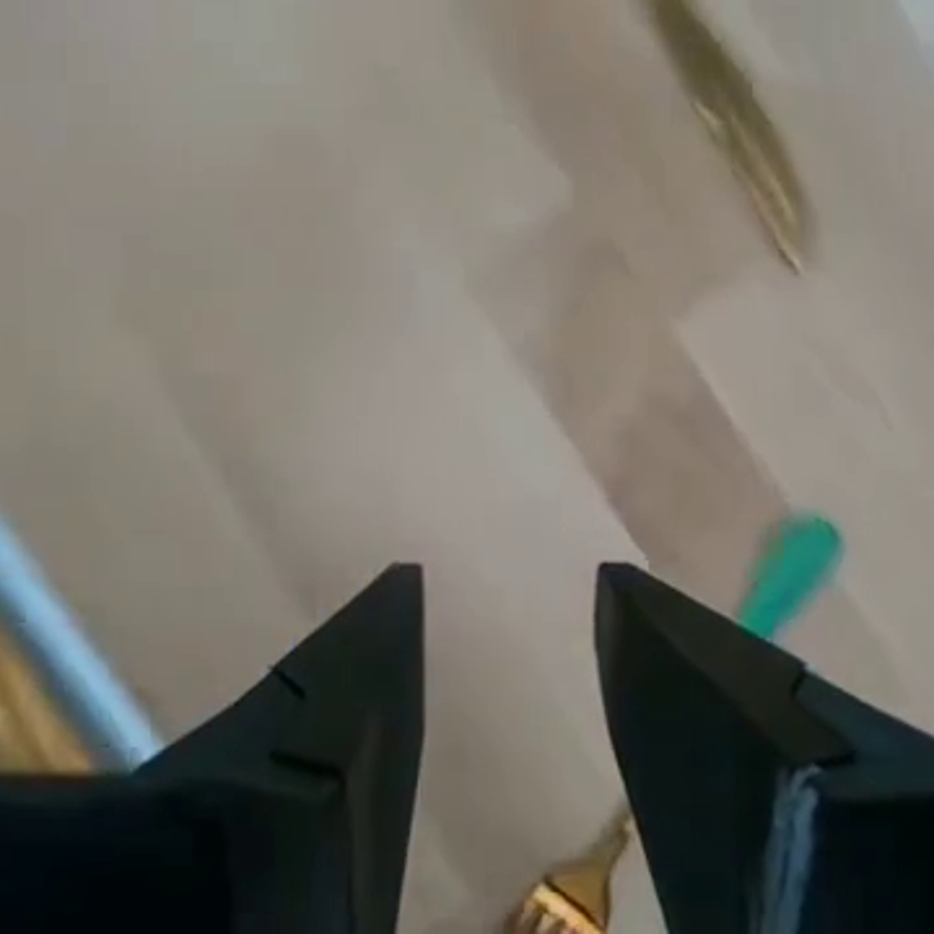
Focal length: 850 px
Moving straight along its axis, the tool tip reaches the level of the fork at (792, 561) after 13.5 centimetres.
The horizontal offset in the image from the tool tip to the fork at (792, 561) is 9.7 centimetres right.
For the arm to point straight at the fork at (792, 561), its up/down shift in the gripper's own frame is 6.1 centimetres down.
